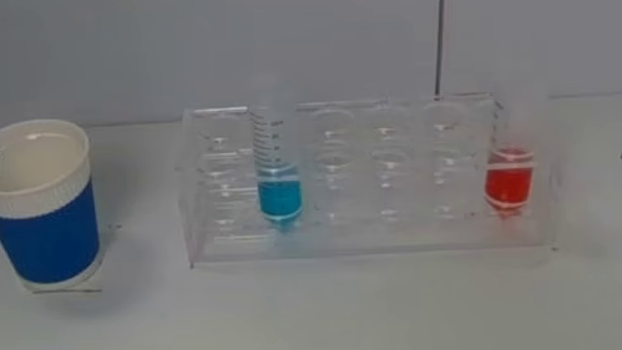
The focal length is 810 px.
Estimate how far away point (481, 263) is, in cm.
51.0
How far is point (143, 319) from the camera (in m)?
0.505
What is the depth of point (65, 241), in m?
0.512
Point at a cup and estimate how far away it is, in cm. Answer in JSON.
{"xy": [40, 199], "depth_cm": 48.5}
